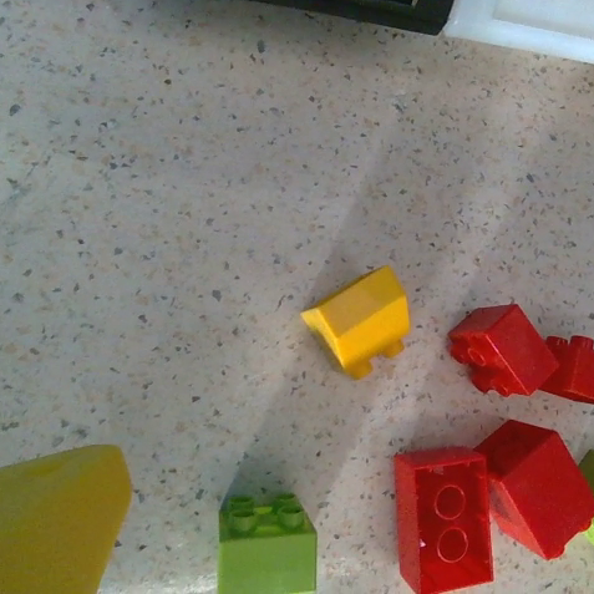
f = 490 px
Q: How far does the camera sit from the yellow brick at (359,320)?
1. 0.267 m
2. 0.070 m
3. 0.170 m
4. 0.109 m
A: 3.
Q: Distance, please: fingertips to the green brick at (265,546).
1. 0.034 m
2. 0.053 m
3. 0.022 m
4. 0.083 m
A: 4.
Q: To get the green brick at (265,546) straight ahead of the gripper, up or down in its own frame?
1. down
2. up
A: 1.
